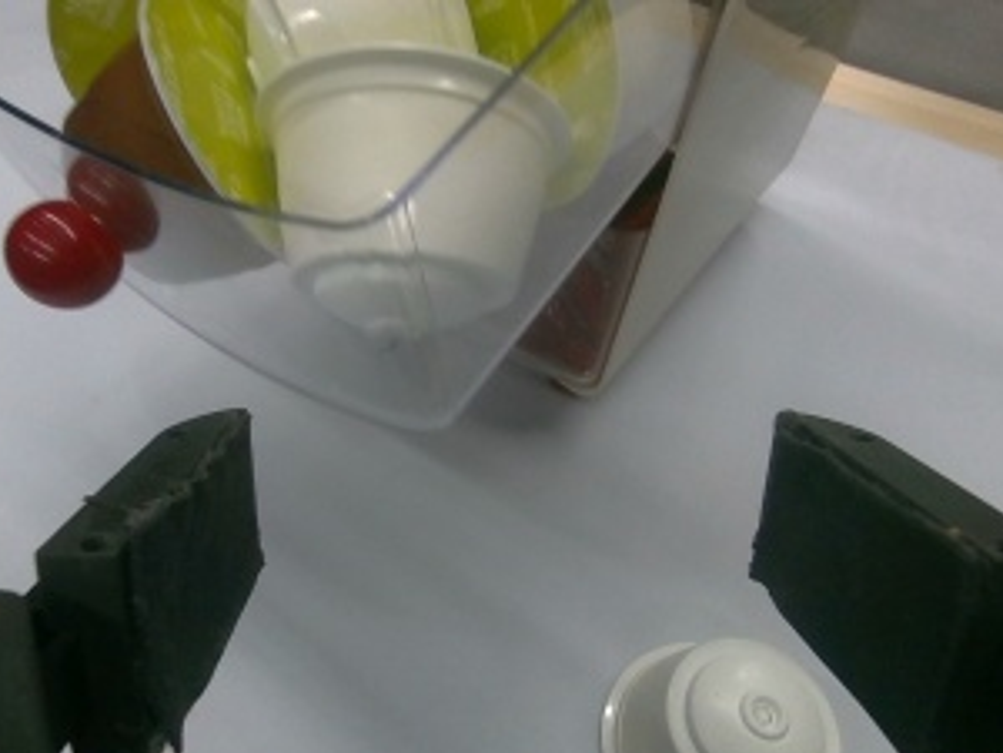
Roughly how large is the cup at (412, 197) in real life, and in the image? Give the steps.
Real size ~ 4.2 cm
Opposite edges: (412, 48), (412, 336)
Apparent size = 336 - 48 = 288 px
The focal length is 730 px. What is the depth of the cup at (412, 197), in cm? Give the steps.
Depth = focal length * real size / apparent size = 730 * 4.2 / 288 = 10.6 cm
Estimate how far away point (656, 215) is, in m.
0.17
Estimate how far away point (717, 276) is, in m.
0.28
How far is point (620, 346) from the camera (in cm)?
20.8
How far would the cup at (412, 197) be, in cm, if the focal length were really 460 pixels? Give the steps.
Depth = focal length * real size / apparent size = 460 * 4.2 / 288 = 6.7 cm
